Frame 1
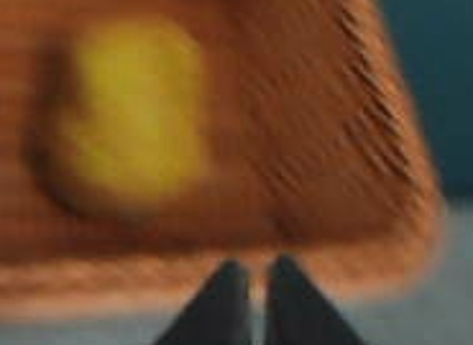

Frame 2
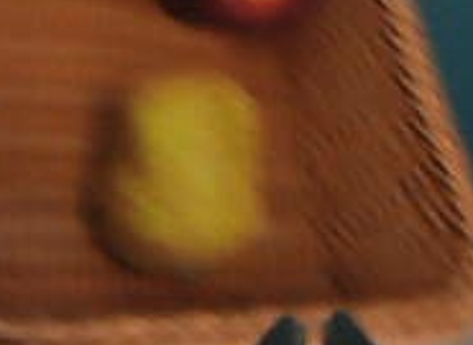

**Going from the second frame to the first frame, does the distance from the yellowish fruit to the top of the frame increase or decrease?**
decrease

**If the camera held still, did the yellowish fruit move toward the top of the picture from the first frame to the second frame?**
no

